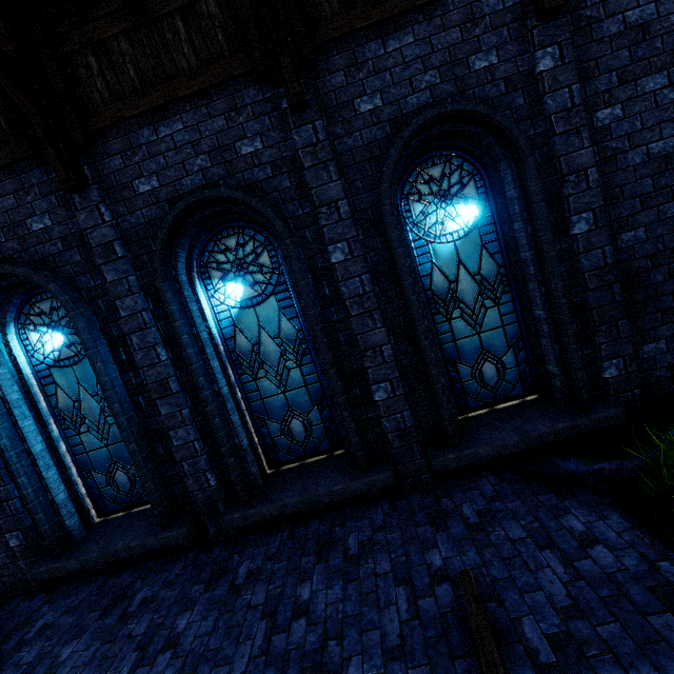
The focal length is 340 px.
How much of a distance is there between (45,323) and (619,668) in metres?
7.38

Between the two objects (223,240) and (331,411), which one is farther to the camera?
(331,411)

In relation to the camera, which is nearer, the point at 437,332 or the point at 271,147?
the point at 271,147

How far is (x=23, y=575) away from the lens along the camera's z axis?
5.32 meters

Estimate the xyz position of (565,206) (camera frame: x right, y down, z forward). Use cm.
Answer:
(286, -163, 422)

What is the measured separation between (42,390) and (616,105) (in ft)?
28.9

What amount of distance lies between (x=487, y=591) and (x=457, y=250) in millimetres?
3945

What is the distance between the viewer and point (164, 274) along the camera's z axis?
4.31 meters

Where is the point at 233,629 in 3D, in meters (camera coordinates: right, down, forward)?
(-1.11, 3.13, 3.61)

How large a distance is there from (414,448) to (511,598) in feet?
6.33

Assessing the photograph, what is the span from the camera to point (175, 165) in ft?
14.2

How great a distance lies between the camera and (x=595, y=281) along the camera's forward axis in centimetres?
430

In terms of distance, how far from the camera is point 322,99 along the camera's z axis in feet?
13.6

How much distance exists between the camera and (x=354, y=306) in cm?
445

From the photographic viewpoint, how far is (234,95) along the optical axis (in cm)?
418

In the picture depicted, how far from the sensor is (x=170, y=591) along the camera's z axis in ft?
14.6

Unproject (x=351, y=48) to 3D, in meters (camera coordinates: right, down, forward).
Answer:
(0.17, -3.47, 4.05)

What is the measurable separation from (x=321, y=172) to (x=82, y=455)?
18.6 ft

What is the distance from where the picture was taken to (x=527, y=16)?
390cm

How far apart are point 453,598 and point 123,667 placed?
3.54m
